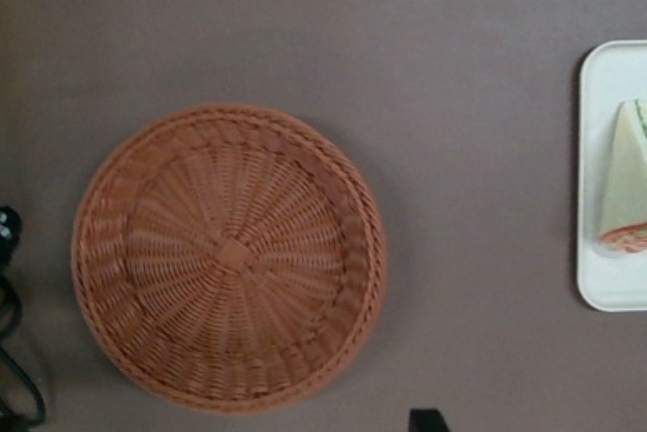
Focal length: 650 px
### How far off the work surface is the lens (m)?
0.640

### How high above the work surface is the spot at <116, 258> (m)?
0.021

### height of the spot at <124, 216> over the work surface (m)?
0.019

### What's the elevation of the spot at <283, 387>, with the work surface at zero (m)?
0.046

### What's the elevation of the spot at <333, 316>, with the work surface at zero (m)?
0.026

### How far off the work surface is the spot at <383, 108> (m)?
0.000

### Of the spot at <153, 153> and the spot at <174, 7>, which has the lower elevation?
spot at <174, 7>

